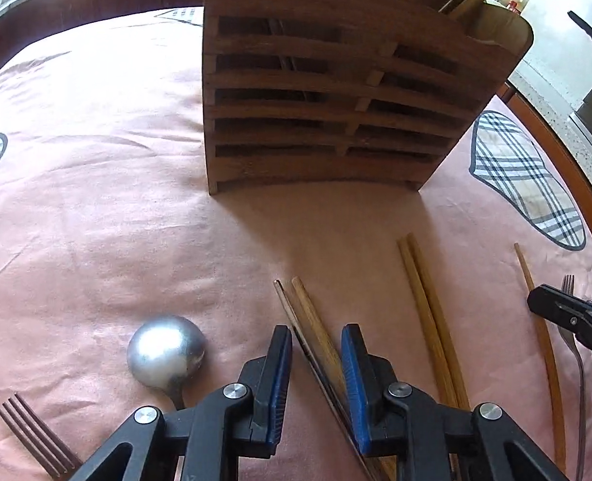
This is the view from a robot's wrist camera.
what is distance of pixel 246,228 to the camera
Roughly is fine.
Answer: 0.15 m
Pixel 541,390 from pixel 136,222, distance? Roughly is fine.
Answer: 0.26 m
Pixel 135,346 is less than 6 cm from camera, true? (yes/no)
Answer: no
